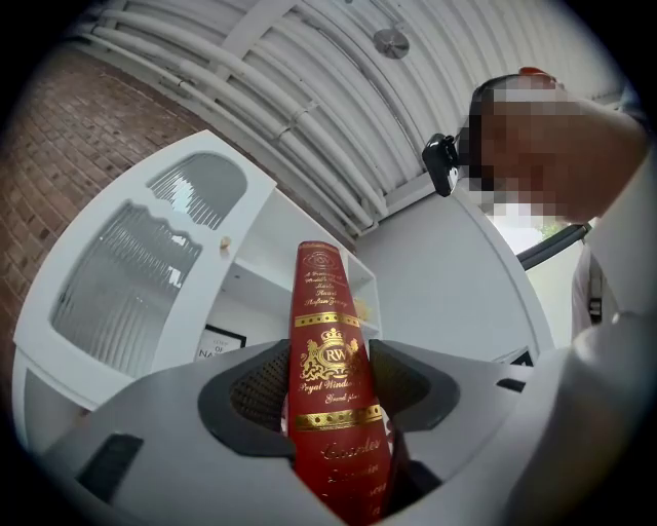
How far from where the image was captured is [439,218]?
3.494 ft

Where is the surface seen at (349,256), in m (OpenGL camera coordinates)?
(0.097, 0.034, -0.715)

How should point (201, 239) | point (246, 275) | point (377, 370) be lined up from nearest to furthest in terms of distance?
point (377, 370)
point (201, 239)
point (246, 275)

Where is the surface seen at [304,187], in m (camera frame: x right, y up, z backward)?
(-0.190, 0.598, -1.136)

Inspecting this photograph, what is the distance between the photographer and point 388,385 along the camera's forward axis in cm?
8.4

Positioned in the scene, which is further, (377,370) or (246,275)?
(246,275)

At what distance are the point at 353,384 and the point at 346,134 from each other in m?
1.496

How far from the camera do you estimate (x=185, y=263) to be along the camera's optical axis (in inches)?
8.12

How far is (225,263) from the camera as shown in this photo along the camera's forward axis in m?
0.262

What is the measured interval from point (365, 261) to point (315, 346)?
1.345 metres

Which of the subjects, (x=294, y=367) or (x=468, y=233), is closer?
(x=294, y=367)

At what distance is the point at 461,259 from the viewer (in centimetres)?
82.6

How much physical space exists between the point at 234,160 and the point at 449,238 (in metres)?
1.282

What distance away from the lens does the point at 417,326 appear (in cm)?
84.1

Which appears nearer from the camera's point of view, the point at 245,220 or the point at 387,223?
the point at 245,220

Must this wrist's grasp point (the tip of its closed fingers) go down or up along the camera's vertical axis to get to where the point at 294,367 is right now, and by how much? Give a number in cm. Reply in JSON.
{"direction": "down", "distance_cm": 2.2}

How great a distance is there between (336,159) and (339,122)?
0.441 meters

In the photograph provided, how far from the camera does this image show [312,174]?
103.4 cm

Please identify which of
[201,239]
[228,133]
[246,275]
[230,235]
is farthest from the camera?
[228,133]

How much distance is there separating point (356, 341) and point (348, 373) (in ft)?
0.079

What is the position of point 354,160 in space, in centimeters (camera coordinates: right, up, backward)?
(23.2, 91.9, -122.6)

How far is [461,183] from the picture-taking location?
101.8 cm

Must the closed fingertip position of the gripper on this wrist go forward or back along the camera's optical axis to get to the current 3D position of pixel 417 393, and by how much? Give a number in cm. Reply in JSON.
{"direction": "back", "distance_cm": 5.1}

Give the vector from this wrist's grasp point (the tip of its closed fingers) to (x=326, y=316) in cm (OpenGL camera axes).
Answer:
(-0.9, 1.3, -0.3)

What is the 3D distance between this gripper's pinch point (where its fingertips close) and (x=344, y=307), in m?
0.022

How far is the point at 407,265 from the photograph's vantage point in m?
1.092

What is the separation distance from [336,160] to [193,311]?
1080 mm
